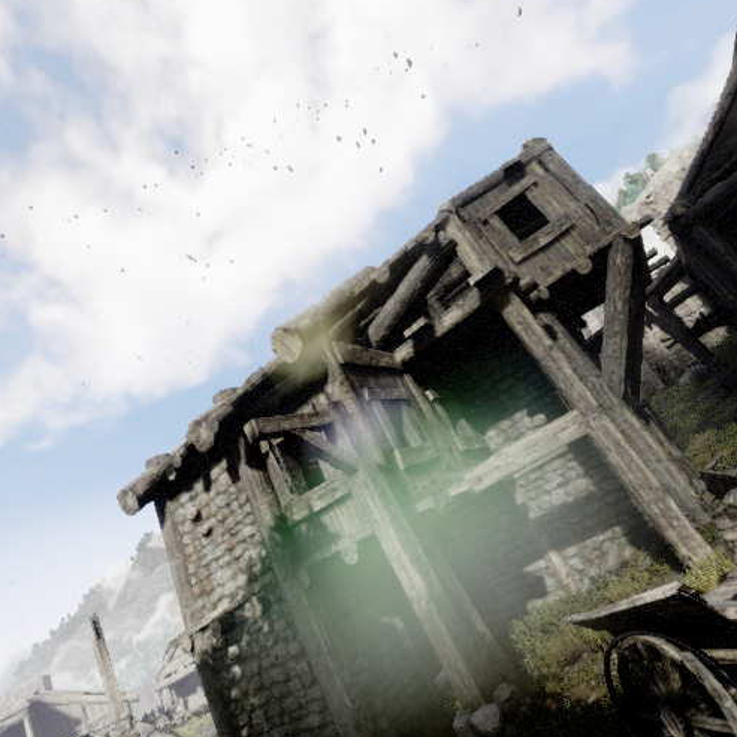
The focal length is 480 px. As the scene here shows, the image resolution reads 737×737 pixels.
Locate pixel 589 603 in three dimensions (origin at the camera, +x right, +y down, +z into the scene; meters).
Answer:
(3.90, 4.21, 8.72)

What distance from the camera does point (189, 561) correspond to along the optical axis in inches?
347

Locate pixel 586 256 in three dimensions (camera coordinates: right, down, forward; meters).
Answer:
(4.40, -2.26, 10.26)

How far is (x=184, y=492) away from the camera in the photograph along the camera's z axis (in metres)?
9.09

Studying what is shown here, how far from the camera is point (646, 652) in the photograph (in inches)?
146

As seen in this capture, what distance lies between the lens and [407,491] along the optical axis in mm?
6963

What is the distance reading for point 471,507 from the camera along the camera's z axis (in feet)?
36.0

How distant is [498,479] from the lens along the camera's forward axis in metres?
8.47

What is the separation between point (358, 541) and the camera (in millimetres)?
7031

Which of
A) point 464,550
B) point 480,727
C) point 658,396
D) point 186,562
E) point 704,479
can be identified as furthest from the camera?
point 658,396

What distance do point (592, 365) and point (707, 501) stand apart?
320 cm

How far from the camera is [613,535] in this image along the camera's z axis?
31.3 feet

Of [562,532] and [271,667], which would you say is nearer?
[271,667]

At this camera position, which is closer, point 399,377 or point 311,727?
point 311,727

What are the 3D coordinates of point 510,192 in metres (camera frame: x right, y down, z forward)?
(3.09, -3.88, 11.07)

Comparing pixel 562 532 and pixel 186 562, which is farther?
pixel 562 532

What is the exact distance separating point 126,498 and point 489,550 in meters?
7.74

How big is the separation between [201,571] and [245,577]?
47.8 inches

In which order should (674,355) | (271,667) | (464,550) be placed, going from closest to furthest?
1. (271,667)
2. (464,550)
3. (674,355)

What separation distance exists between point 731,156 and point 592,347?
849cm

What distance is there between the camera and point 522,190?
431 inches

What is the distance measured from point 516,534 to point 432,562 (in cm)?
480

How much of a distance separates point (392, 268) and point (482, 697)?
7.41 metres
